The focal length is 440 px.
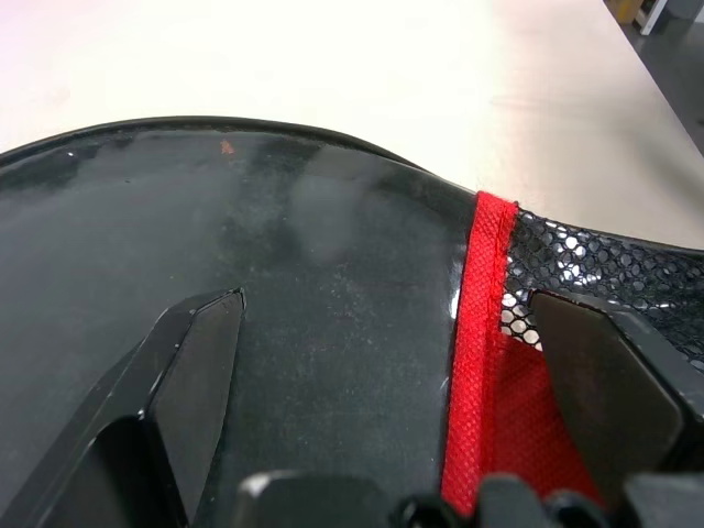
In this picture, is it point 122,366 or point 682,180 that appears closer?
point 122,366

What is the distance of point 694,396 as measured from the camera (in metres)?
0.06

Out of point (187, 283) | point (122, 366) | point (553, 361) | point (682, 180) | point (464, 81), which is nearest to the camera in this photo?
point (122, 366)

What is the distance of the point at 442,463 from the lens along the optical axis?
0.300 ft

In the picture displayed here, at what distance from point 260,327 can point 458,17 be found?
26.6cm

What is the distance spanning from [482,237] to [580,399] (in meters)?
0.05

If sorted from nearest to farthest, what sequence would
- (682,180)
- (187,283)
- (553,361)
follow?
(553,361) → (187,283) → (682,180)

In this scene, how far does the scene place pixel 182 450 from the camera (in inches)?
2.61

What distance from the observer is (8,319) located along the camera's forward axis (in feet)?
0.35

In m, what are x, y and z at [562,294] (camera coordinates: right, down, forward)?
(0.046, 0.006, 0.095)

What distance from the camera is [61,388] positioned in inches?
3.84

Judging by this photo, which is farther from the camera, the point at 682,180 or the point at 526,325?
the point at 682,180

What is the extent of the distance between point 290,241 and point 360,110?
0.10 meters

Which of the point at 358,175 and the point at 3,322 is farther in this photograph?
the point at 358,175

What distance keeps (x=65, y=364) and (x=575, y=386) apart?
11.3cm

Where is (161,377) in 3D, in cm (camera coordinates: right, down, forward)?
(-2.8, 1.7, 6.3)

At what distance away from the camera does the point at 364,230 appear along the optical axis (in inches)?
5.09

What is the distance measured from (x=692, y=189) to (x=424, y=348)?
0.494 feet

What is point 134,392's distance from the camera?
0.06 metres

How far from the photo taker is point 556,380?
9.1cm

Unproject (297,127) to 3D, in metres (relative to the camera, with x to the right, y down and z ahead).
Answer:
(-0.019, -0.048, 0.148)

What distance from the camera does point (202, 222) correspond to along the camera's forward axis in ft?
0.42
